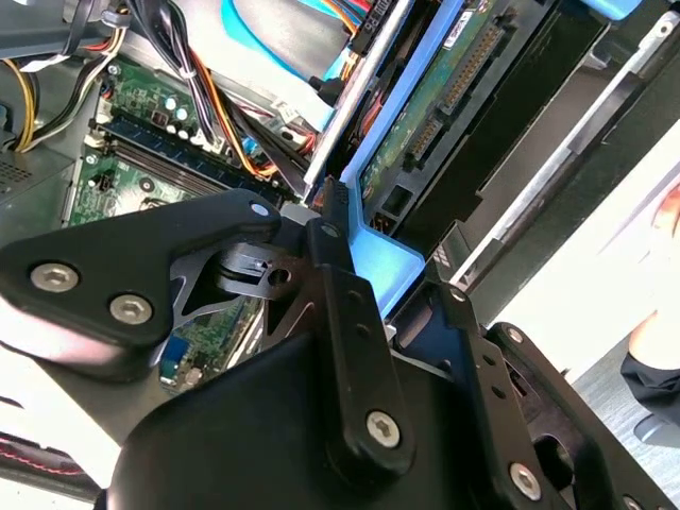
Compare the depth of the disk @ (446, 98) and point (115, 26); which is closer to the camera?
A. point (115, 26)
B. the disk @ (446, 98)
B

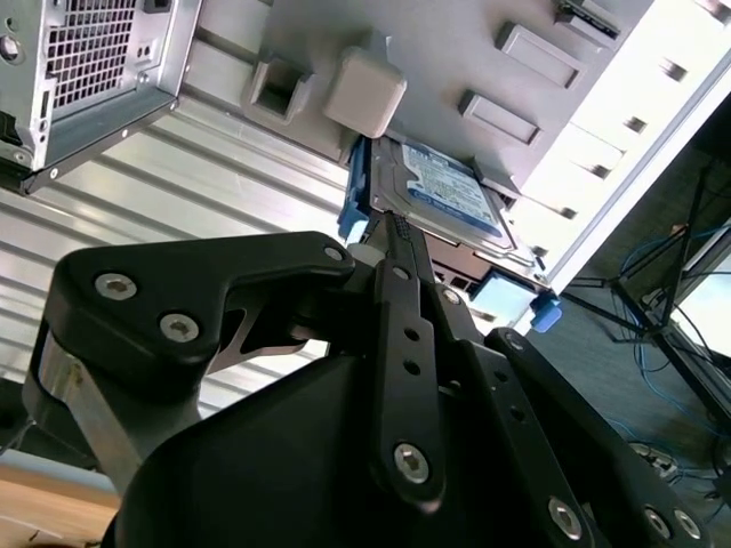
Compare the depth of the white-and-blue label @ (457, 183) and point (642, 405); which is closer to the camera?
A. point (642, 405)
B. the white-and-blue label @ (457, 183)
B

